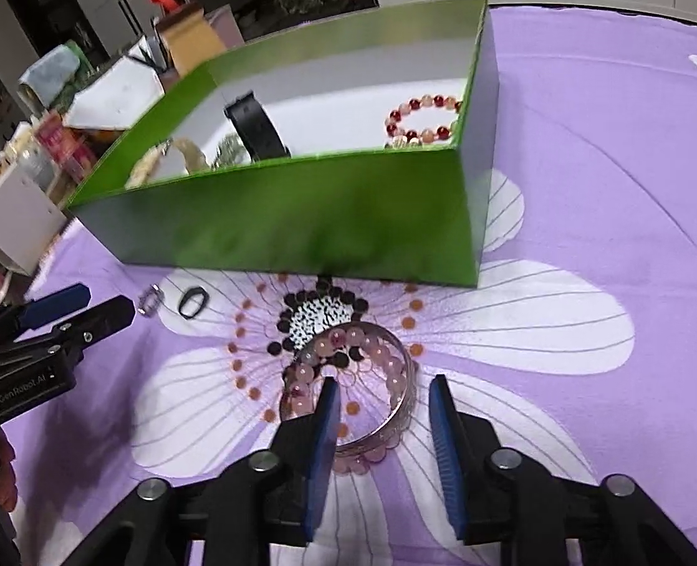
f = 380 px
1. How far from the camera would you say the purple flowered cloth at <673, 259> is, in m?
0.13 meters
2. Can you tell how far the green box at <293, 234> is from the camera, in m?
0.17 meters
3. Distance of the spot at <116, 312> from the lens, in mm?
189 millimeters
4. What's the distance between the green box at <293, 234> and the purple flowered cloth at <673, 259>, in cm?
18 centimeters
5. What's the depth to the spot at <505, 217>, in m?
0.18 meters
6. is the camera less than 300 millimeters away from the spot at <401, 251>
yes
